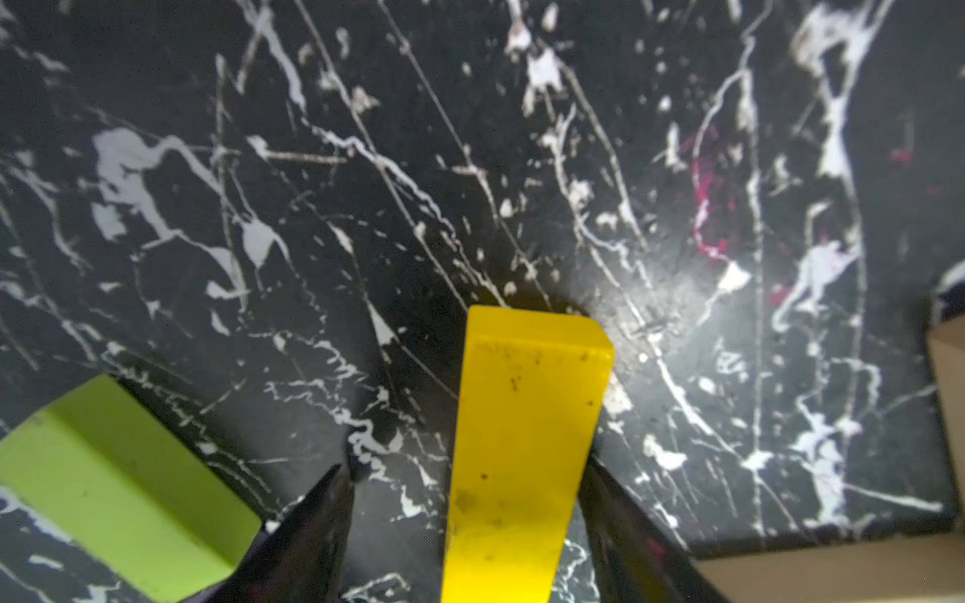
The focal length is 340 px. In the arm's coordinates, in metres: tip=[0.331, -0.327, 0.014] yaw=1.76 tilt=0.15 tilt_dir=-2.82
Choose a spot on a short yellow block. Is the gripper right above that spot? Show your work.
Short yellow block: at (523, 444)
Spot straight below the gripper: (473, 486)
Gap right in the image ≈ 0.012 m
Gap up in the image ≈ 0.026 m
Image right, in the arm's axes = (cos(yaw), sin(yaw)) = (cos(1.76), sin(1.76)) = (-0.188, 0.982)
Image up, in the arm's axes = (-sin(yaw), cos(yaw)) = (-0.982, -0.188)
Move = gap right × image right + gap up × image up = 0.012 × (-0.188, 0.982) + 0.026 × (-0.982, -0.188) = (-0.028, 0.007) m
Goal = tip + move = (0.331, -0.327) + (-0.028, 0.007) = (0.303, -0.320) m
Length of the move = √((-0.028)² + 0.007²) = 0.029 m
Lined up (within 0.02 m)? 0.029 ≥ 0.02, so no
